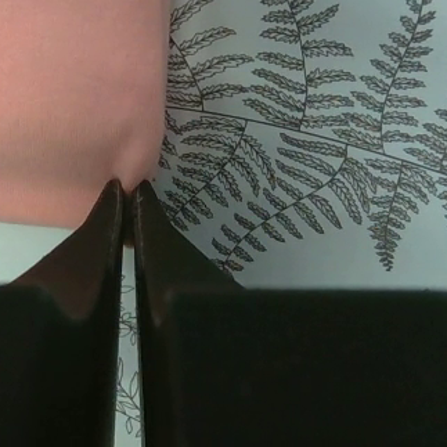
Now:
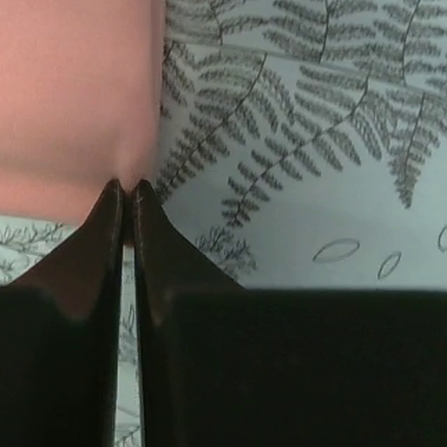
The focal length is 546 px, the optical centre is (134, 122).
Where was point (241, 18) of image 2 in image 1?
[221, 86]
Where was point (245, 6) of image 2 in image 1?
[225, 73]
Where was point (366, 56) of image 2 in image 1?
[344, 124]
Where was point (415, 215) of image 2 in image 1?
[396, 277]
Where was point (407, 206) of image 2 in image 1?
[388, 269]
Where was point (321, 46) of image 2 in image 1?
[301, 114]
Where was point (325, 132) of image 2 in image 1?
[307, 196]
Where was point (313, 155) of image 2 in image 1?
[295, 219]
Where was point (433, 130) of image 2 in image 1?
[412, 197]
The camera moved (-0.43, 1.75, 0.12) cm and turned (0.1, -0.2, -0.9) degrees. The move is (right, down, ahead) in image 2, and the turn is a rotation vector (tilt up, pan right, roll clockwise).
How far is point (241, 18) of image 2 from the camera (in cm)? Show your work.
Match in image 1: (221, 86)
Lens distortion: small
With the camera's turn undone = (221, 86) rotated by (-0.1, 0.2, 0.9) degrees = (223, 88)
Shift in y = 88 - 18 = 70 px
Pixels from centre = 88 - 122 = -34 px
Depth = (focal length * move down - pixels from centre * move ahead) / shift = (546 * 1.75 - (-34) * 0.12) / 70 = (955.5 - (-4.08)) / 70 = 959.58 / 70 = 13.7 cm
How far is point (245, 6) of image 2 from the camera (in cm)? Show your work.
Match in image 1: (225, 73)
Lens distortion: small
With the camera's turn undone = (225, 73) rotated by (-0.1, 0.2, 0.9) degrees = (228, 75)
Shift in y = 75 - 6 = 69 px
Pixels from centre = 75 - 122 = -47 px
Depth = (focal length * move down - pixels from centre * move ahead) / shift = (546 * 1.75 - (-47) * 0.12) / 69 = (955.5 - (-5.64)) / 69 = 961.14 / 69 = 13.9 cm
